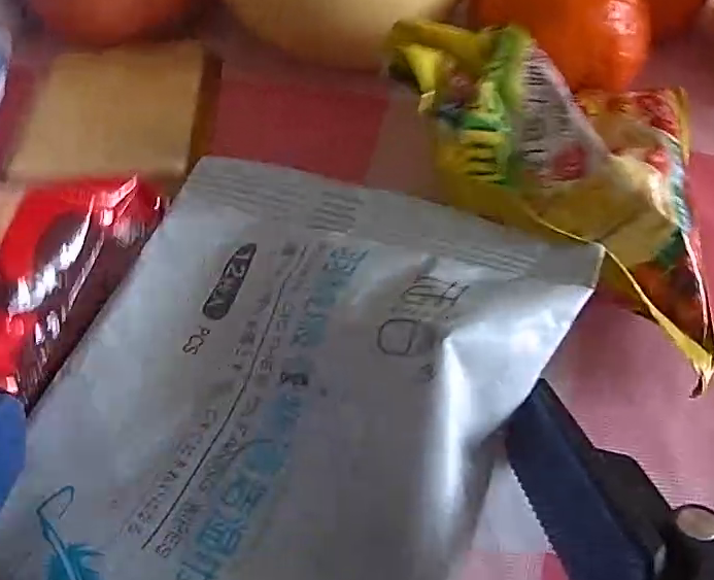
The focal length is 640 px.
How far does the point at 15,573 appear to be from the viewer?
0.291 feet

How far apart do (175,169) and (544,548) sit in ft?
0.393

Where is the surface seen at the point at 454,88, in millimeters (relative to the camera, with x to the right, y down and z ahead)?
(20, -39, 120)

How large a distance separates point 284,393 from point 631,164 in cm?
7.9

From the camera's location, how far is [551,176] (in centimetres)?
11.4

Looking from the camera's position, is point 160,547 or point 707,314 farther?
point 707,314

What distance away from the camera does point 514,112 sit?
117mm

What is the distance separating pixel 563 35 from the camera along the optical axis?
0.145 metres

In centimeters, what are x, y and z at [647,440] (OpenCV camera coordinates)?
(6.2, 3.2, 12.1)

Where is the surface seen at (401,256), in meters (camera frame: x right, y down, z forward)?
(0.008, -0.006, 0.116)

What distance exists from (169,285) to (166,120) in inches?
2.34

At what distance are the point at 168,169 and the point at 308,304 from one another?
0.061 metres

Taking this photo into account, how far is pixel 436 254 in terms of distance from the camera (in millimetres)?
116

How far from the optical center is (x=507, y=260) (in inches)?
4.47

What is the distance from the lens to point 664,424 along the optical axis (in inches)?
4.81

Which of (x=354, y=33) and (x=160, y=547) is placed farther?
(x=354, y=33)

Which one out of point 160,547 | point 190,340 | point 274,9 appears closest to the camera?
point 160,547

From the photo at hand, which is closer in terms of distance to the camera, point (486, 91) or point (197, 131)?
point (486, 91)

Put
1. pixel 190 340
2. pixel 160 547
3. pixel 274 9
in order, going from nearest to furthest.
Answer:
pixel 160 547, pixel 190 340, pixel 274 9

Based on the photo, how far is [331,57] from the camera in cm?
16.6

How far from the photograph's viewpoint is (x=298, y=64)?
0.182m

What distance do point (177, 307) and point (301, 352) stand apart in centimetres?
2.8

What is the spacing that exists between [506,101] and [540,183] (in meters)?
0.018
